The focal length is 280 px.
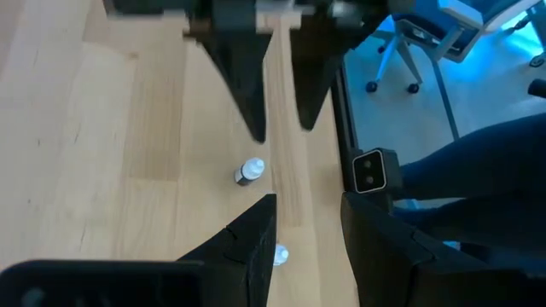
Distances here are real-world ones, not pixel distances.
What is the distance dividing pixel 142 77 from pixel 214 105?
0.074m

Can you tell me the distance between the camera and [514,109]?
2498mm

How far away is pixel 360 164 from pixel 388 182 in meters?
0.041

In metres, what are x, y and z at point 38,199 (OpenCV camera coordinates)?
(-0.178, 0.033, 0.205)

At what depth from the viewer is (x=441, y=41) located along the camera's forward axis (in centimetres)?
141.9

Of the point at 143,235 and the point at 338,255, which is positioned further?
the point at 338,255

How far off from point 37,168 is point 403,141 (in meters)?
1.791

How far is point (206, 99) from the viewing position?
292 mm

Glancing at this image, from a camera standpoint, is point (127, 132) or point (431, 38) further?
point (431, 38)

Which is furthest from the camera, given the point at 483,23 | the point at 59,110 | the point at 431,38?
the point at 431,38

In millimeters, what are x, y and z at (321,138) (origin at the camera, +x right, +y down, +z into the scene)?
(56, -22, 341)

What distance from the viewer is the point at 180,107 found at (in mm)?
276

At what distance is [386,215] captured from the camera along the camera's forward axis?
3.24 inches

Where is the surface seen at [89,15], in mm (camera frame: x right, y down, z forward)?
(-183, -138, 268)

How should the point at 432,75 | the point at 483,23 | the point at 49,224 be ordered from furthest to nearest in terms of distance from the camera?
the point at 432,75, the point at 483,23, the point at 49,224

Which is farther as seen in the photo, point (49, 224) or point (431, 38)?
point (431, 38)

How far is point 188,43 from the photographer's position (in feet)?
1.000

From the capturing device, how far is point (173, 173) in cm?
25.3

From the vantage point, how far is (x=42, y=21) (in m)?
0.248

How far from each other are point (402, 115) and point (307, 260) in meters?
1.743

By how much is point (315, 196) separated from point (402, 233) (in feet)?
0.790

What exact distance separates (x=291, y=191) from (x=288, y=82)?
0.140m

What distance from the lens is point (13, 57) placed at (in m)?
0.229
